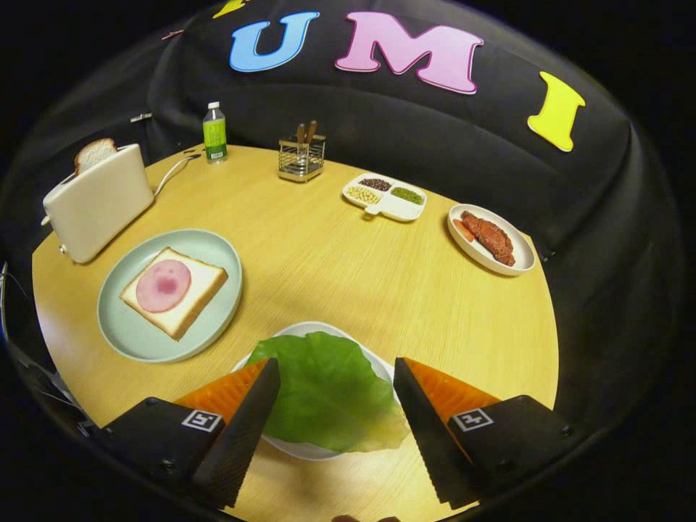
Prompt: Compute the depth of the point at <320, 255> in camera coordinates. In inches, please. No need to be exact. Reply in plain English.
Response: The range from the camera to the point at <320, 255> is 13 in.

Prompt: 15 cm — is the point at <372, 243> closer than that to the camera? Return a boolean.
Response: false

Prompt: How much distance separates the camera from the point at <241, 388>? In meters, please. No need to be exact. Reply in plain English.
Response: From where the picture was taken, the point at <241, 388> is about 0.10 m away.

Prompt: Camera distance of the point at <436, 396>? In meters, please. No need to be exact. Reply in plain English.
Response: In camera coordinates, the point at <436, 396> has a depth of 0.09 m.

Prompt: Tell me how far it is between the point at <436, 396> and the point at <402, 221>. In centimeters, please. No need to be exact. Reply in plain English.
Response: The estimated distance from the point at <402, 221> to the point at <436, 396> is 37 cm.

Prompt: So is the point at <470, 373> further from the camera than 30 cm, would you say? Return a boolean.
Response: false

